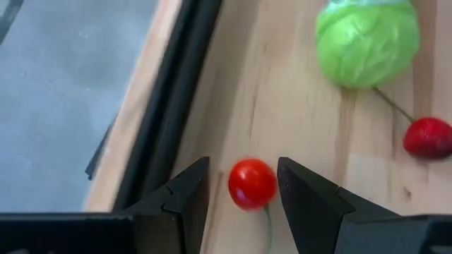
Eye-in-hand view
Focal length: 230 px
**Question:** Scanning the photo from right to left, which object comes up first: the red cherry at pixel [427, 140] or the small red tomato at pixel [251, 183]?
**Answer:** the red cherry

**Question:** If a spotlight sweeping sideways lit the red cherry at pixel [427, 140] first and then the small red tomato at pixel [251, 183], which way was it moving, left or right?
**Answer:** left

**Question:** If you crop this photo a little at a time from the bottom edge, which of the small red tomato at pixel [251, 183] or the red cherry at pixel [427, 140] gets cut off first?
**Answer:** the small red tomato

